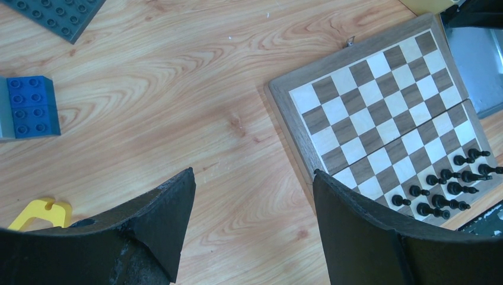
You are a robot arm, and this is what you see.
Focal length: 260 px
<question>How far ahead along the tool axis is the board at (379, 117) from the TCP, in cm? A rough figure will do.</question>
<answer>Around 17 cm.</answer>
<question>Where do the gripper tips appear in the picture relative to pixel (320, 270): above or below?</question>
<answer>Above.</answer>
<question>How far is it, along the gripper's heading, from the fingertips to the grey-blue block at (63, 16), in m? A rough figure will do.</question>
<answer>Around 0.21 m.</answer>
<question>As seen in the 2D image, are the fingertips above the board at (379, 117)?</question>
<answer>No.</answer>
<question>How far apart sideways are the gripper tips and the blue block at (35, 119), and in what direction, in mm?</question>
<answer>231 mm to the left.</answer>
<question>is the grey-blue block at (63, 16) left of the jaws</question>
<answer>Yes.</answer>
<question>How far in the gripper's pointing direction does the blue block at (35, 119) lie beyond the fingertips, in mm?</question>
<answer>Around 108 mm.</answer>
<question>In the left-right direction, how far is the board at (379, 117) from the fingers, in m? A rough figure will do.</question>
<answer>0.17 m to the right.</answer>
